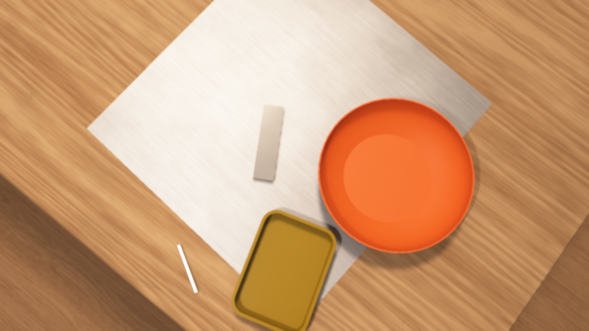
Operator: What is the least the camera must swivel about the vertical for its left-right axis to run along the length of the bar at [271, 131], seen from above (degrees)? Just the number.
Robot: 82
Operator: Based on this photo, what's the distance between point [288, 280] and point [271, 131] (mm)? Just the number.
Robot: 134
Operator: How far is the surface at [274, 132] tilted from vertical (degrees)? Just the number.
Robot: 90
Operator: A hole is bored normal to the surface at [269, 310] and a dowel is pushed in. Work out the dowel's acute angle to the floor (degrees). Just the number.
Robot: 90
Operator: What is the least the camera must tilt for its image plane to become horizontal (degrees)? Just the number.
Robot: 9
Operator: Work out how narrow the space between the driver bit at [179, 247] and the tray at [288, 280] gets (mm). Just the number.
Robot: 30
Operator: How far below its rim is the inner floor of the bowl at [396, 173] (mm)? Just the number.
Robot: 31
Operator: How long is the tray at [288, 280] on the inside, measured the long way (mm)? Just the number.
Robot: 89
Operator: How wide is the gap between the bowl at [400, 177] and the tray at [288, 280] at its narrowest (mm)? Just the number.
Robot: 11
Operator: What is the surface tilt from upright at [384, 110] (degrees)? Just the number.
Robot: 39
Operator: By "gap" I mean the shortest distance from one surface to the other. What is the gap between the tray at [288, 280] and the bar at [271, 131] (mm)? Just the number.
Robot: 27
